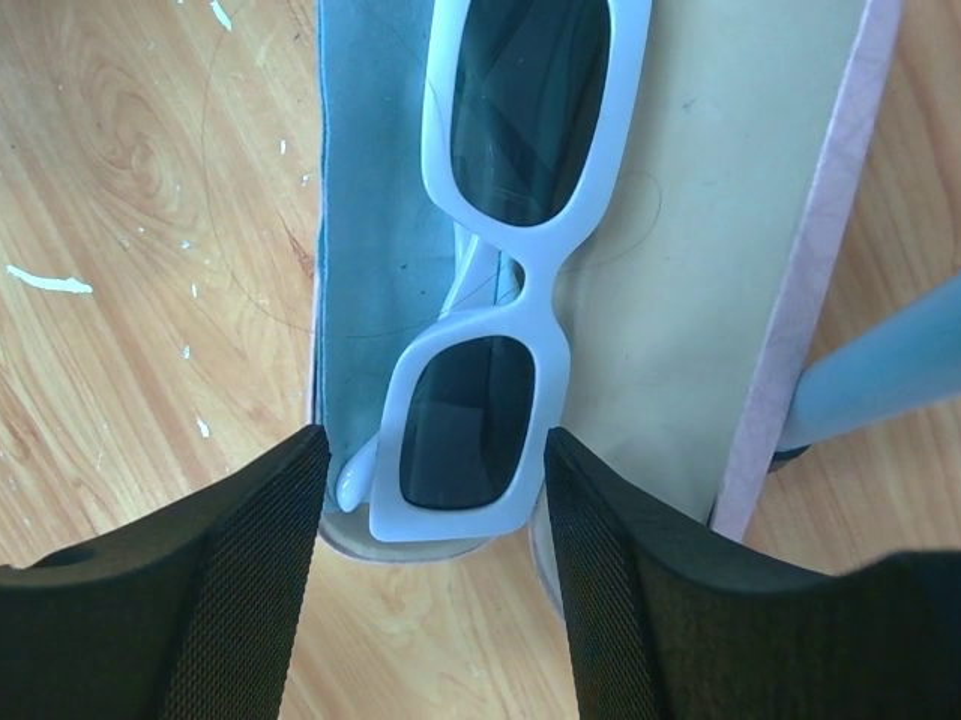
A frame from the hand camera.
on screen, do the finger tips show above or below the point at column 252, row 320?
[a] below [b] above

[a]

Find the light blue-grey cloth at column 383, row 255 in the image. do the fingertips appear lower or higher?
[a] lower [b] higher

[a]

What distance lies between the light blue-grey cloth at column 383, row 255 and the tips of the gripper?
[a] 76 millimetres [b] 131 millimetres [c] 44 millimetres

[c]

